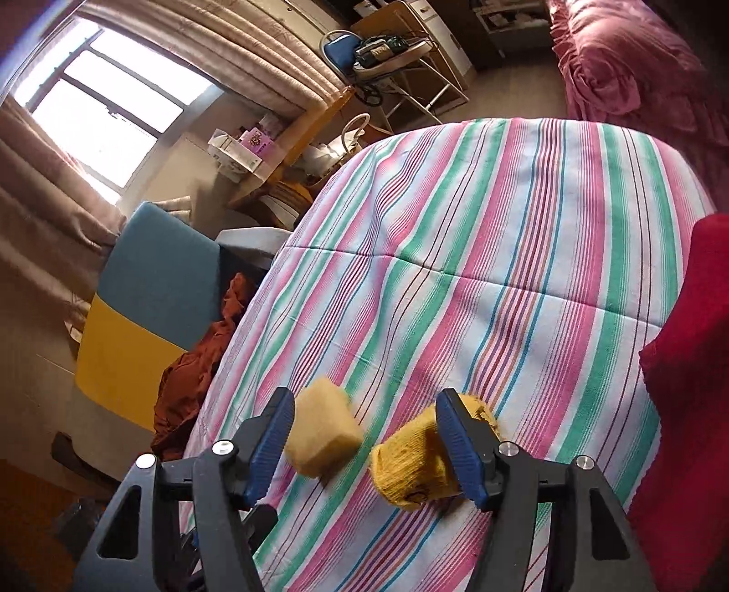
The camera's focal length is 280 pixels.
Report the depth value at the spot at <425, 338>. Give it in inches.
8.2in
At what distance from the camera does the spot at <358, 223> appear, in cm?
33.9cm
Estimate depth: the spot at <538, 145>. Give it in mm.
209mm
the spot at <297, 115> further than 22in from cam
Yes
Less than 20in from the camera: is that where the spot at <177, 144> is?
No
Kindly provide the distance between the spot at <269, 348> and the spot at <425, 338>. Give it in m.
0.215m
